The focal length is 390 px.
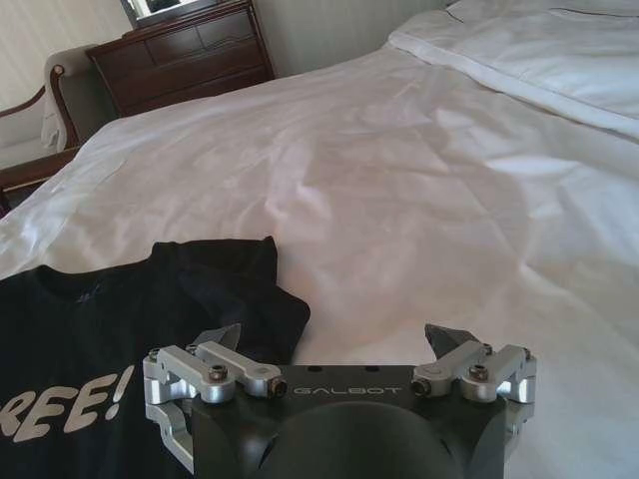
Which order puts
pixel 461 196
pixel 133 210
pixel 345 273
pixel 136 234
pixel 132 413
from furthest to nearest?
pixel 133 210
pixel 136 234
pixel 461 196
pixel 345 273
pixel 132 413

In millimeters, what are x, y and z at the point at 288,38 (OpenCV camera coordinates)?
(-210, -1598, 3030)

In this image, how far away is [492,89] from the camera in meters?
0.730

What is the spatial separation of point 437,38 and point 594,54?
58.0 cm

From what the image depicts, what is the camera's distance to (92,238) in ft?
2.061

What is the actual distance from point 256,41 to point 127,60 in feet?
2.884

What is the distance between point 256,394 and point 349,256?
0.317 meters

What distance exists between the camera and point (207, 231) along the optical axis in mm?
553

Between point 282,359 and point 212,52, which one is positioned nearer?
point 282,359

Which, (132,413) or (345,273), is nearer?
(132,413)

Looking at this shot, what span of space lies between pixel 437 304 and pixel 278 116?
27.32 inches

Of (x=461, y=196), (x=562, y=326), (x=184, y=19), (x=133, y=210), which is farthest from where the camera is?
(x=184, y=19)

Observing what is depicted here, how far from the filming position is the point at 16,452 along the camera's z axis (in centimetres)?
32.0

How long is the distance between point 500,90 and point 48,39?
3.466m

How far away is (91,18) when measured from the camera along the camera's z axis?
9.407 ft

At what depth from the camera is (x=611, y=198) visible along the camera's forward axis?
1.208ft

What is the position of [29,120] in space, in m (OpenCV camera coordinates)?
(-2.256, -0.973, 3.059)

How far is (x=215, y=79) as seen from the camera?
2700 millimetres

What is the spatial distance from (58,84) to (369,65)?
2.235 meters

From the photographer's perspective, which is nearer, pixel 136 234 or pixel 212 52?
pixel 136 234

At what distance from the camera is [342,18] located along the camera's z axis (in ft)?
9.797

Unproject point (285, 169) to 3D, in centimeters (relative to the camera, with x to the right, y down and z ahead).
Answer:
(-4.9, -12.0, 63.8)

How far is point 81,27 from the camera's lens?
289.4 cm
